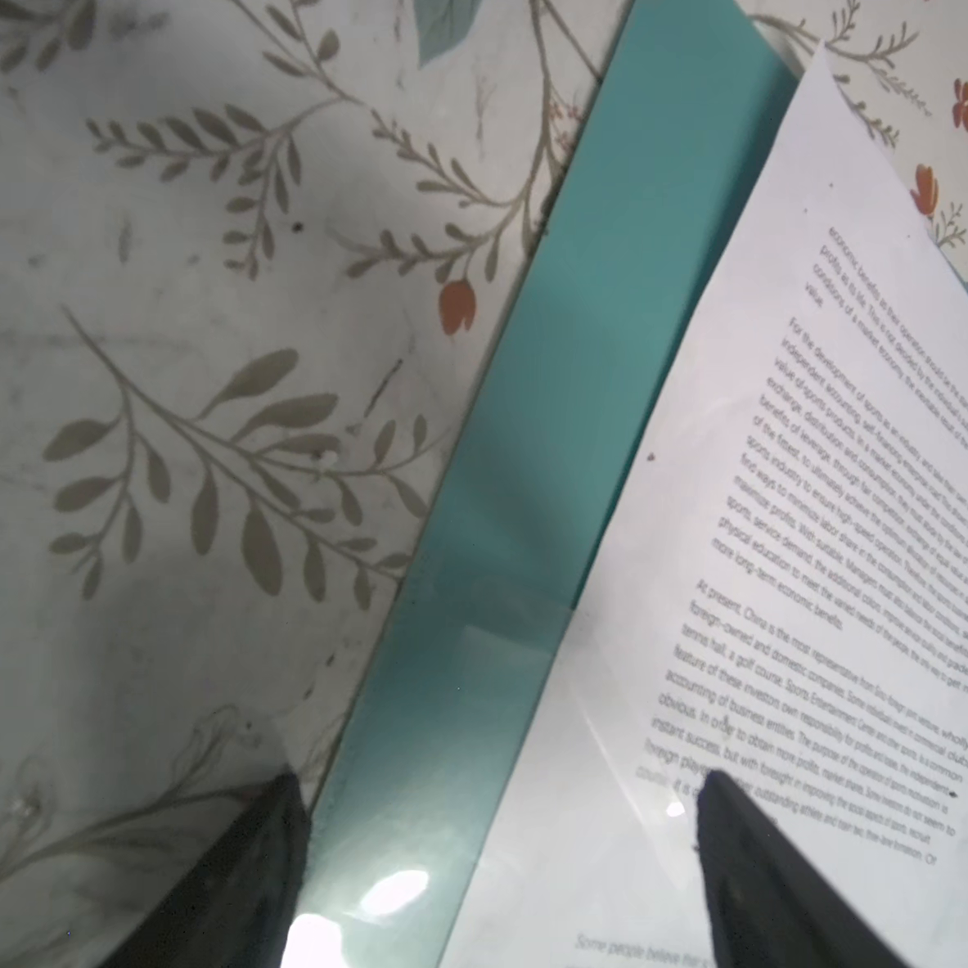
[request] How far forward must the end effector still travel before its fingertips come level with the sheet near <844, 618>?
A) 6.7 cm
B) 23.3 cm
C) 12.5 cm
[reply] A
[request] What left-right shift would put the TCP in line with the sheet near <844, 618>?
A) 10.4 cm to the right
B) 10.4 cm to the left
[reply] A
